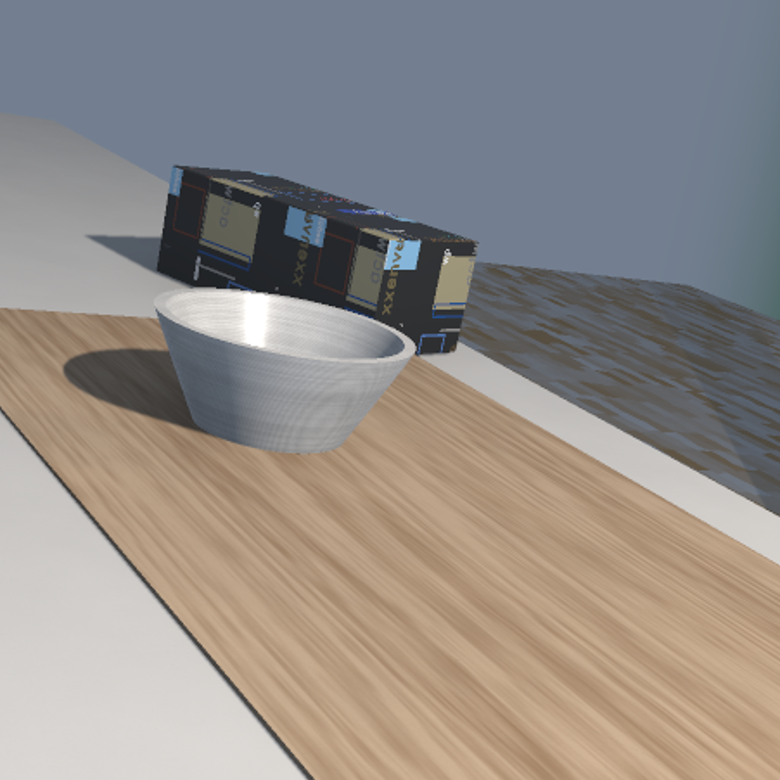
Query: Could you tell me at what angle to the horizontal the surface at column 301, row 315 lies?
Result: around 65 deg
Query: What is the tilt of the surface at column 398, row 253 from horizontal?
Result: around 90 deg
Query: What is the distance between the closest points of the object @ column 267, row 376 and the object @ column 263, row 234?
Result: around 10.2 cm
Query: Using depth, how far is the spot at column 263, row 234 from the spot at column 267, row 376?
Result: around 25.6 cm
